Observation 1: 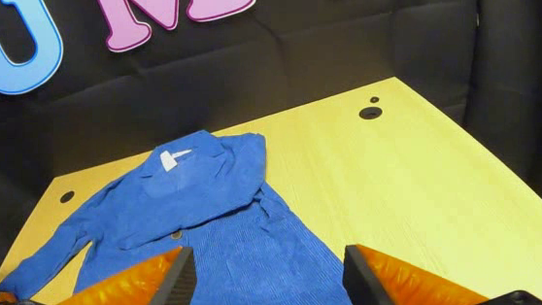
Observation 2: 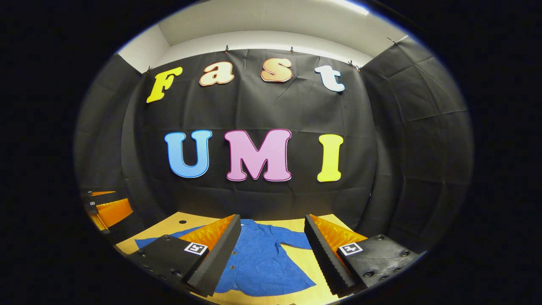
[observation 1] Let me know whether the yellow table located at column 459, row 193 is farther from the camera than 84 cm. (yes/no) No.
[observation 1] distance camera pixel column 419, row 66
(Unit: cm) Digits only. 78.6
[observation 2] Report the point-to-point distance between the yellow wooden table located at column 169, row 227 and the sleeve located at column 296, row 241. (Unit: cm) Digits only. 74.8
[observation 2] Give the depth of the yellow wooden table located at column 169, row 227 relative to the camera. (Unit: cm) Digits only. 53.6
